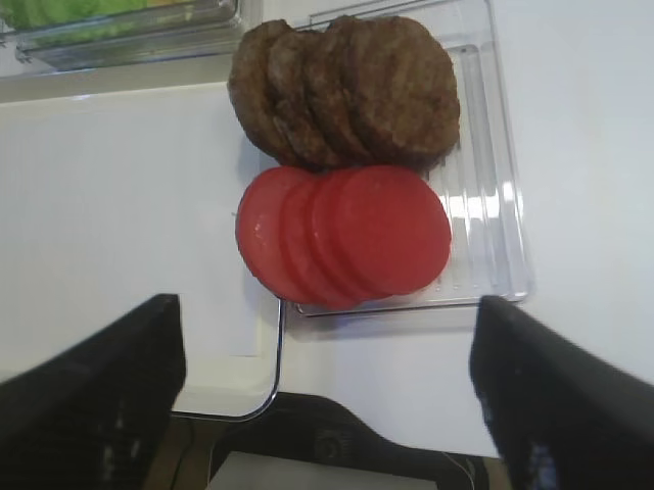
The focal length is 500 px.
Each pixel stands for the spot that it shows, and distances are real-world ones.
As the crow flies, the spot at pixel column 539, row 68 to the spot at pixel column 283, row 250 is 8.2 in.
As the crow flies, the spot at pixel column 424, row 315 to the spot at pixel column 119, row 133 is 11.0 in.
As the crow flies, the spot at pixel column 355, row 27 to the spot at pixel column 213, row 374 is 9.6 in.
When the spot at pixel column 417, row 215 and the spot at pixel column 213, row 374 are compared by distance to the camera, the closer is the spot at pixel column 417, row 215.
